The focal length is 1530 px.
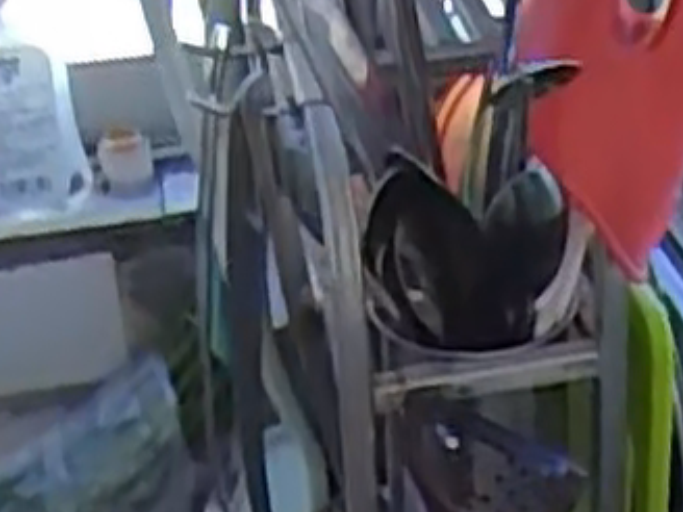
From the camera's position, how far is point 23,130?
2.657ft

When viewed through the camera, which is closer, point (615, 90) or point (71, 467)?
point (615, 90)

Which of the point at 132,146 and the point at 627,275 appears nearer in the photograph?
the point at 627,275

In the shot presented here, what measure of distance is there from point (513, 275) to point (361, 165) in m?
0.065

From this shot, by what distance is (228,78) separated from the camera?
1.902 ft

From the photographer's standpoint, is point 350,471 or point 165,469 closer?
point 350,471

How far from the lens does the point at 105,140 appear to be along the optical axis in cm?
85.0

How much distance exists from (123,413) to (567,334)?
362 mm

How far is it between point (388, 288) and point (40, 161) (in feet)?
1.195

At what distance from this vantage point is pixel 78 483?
0.828 metres

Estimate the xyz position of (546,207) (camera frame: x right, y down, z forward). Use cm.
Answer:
(6.5, -1.5, 48.1)

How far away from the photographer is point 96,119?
852mm

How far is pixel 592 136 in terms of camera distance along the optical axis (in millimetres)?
496

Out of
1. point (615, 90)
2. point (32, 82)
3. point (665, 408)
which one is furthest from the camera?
point (32, 82)

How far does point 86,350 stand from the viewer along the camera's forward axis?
881mm

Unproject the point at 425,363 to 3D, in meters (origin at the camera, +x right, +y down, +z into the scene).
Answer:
(0.029, 0.037, 0.528)

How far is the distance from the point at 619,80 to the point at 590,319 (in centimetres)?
9.7

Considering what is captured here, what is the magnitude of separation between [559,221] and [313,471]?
0.267 metres

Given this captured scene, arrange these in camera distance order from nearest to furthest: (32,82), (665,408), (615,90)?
1. (615,90)
2. (665,408)
3. (32,82)

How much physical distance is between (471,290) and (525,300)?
0.018m

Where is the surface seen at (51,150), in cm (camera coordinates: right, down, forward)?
(-15.0, -5.5, 82.8)

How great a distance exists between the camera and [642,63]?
0.482 meters

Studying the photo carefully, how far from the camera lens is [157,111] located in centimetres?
84.1
